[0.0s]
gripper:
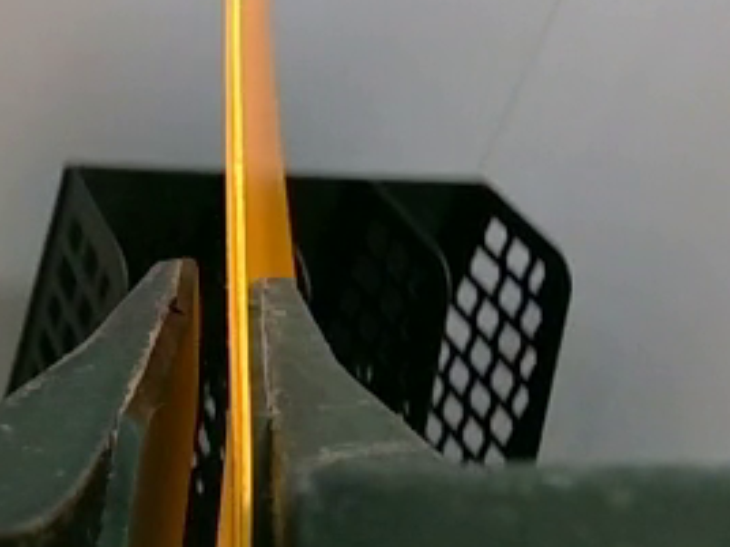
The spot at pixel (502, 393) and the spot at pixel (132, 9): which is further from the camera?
the spot at pixel (502, 393)
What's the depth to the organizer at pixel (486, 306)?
60.6 cm
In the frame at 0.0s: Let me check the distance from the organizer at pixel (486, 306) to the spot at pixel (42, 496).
54.0 cm
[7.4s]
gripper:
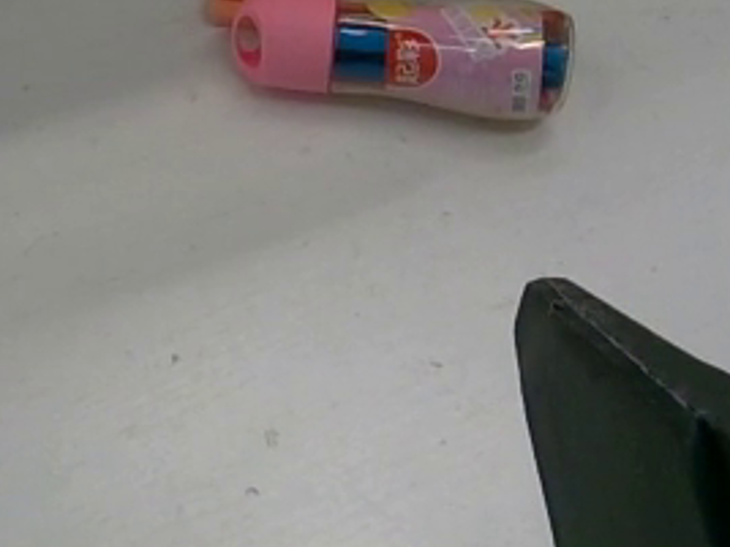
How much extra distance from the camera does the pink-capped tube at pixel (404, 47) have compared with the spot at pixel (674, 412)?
31.9 cm
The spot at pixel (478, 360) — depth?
40.0 cm
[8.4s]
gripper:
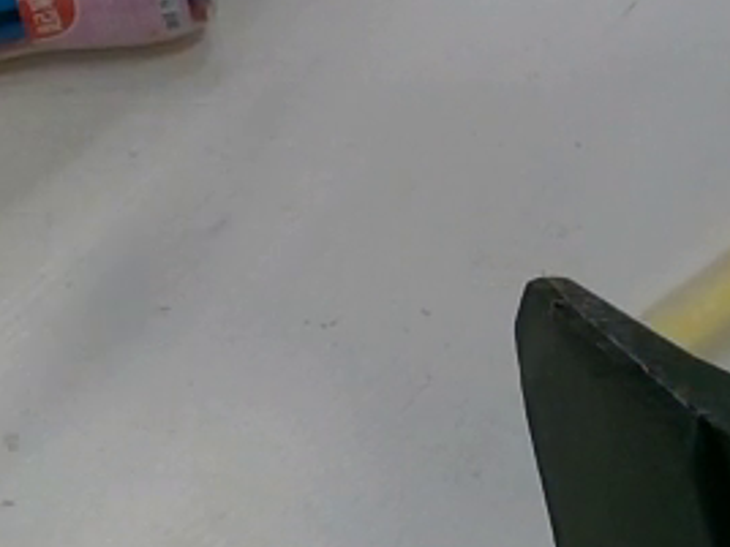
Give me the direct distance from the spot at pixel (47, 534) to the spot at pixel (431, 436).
12.5 cm
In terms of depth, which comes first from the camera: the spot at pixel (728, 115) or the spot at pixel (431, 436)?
the spot at pixel (431, 436)
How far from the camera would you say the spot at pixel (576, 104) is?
42.6 cm
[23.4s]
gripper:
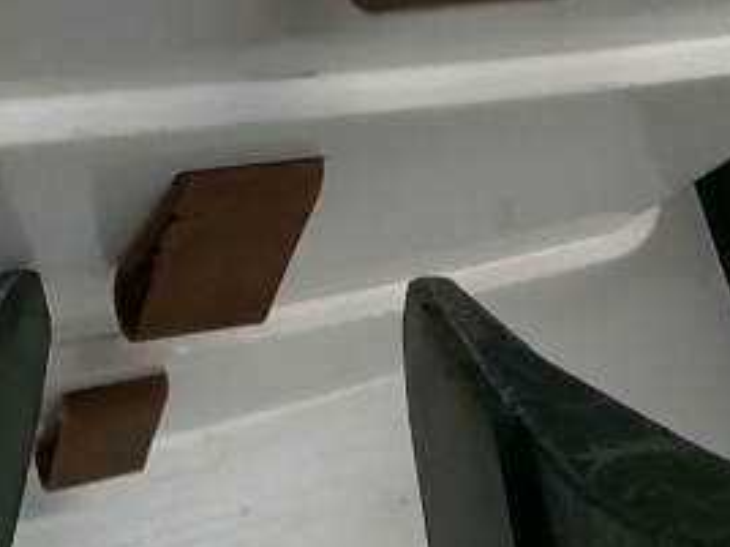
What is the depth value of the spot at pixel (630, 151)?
18.4 cm
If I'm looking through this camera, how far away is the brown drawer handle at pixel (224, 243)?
14.5 cm
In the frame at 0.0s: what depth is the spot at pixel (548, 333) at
56.9 cm
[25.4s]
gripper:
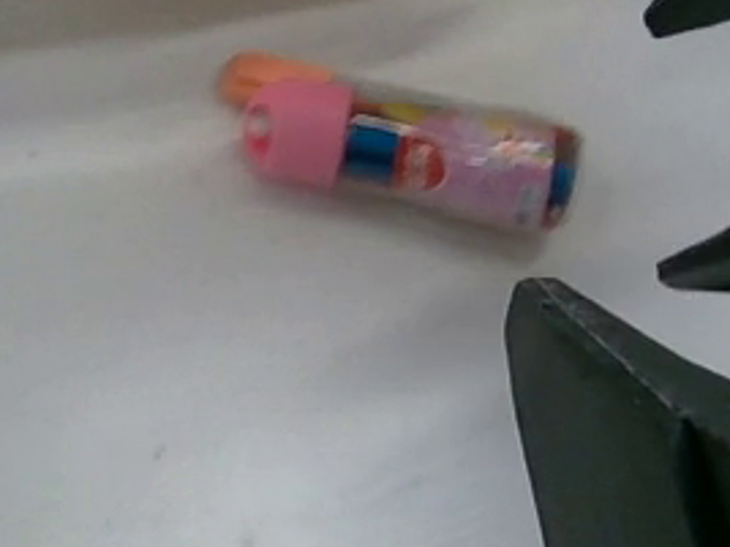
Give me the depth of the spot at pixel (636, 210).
47.4 cm
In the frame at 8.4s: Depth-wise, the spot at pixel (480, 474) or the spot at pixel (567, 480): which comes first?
the spot at pixel (567, 480)
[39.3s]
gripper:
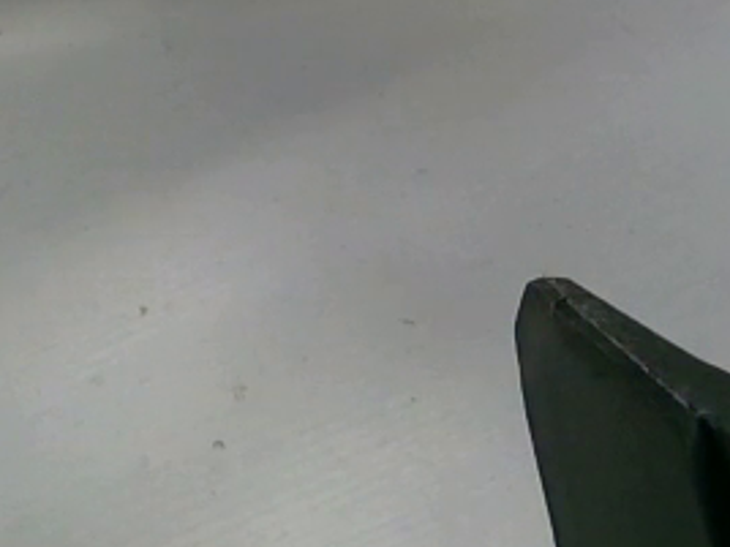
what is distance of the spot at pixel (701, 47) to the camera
46.8 cm
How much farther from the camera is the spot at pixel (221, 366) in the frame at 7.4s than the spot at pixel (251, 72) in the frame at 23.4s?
26.8 cm
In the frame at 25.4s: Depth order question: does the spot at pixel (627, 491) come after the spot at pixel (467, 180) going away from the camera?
nope
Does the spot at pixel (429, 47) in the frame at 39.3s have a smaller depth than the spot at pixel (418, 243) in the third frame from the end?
nope
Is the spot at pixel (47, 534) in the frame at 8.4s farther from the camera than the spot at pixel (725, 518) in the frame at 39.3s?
yep
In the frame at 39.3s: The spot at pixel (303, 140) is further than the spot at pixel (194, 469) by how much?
6.3 cm
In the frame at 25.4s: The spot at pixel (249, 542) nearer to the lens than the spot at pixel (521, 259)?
yep
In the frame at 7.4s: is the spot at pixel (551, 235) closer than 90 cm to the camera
yep
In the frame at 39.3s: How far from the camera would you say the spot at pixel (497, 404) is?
38.1 cm
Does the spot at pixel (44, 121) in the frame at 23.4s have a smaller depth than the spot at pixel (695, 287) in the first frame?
yep
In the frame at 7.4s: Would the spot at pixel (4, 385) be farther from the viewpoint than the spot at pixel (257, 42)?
nope
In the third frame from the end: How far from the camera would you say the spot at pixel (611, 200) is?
21.0 cm
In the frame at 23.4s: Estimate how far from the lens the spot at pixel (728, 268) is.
36.6 cm
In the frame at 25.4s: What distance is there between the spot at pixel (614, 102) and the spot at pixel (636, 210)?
5.7 cm
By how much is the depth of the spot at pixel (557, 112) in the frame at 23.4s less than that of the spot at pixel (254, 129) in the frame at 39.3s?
26.3 cm
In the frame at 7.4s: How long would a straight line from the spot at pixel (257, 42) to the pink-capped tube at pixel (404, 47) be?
6.3 cm
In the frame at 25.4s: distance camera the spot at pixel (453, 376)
42.3 cm
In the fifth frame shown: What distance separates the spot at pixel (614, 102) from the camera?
49.9 cm
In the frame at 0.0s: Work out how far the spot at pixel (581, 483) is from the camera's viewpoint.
3.5 cm
